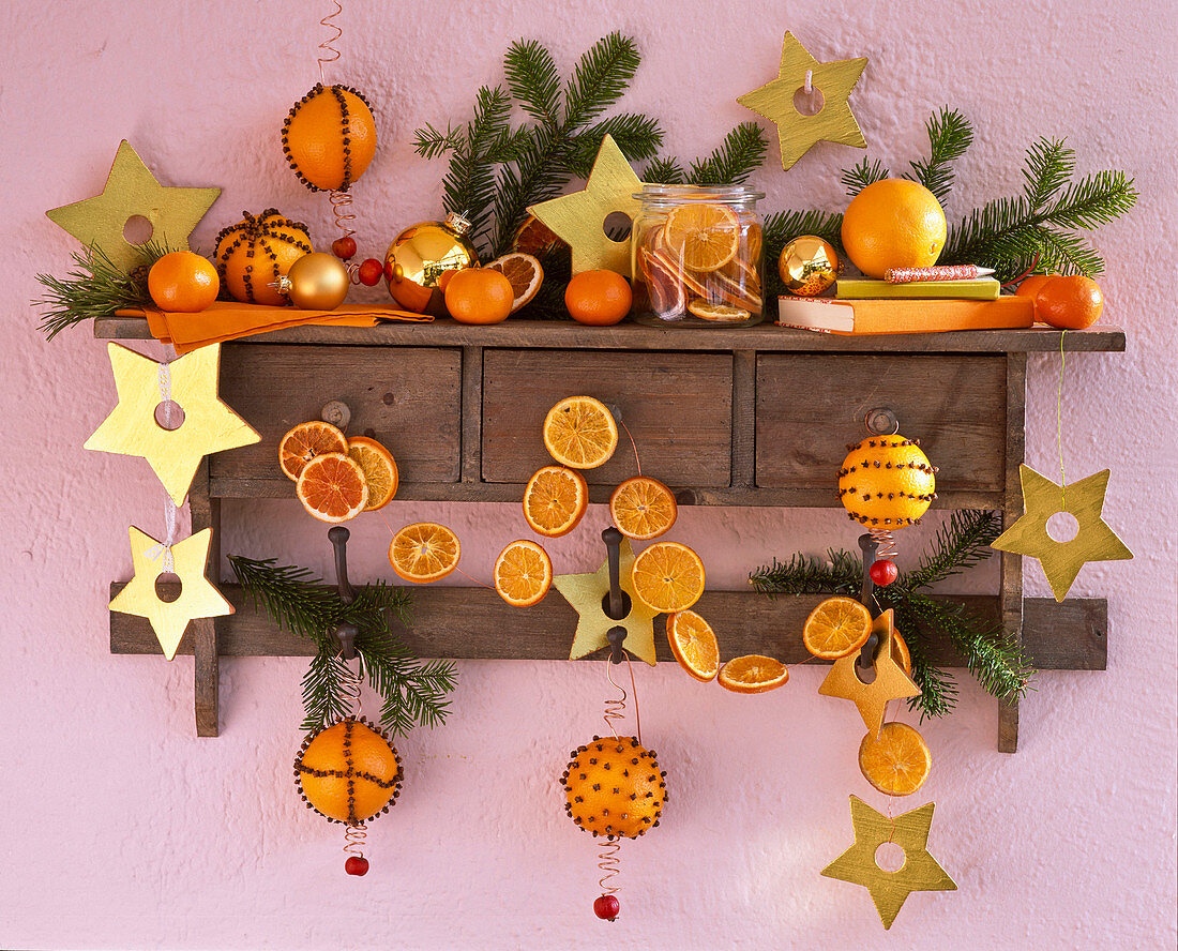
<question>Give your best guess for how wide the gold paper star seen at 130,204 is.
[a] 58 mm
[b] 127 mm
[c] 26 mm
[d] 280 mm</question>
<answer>[b]</answer>
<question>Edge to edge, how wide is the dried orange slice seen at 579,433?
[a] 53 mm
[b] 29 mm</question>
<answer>[a]</answer>
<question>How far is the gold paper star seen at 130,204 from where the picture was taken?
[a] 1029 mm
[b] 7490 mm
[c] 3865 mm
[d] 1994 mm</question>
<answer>[a]</answer>
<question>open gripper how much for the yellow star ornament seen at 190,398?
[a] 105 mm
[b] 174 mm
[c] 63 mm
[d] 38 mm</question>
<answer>[a]</answer>
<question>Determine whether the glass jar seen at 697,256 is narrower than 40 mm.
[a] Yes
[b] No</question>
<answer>[b]</answer>
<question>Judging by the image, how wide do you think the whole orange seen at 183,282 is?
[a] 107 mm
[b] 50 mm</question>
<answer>[b]</answer>
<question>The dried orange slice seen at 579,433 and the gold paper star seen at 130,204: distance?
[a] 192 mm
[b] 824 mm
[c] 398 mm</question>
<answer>[c]</answer>
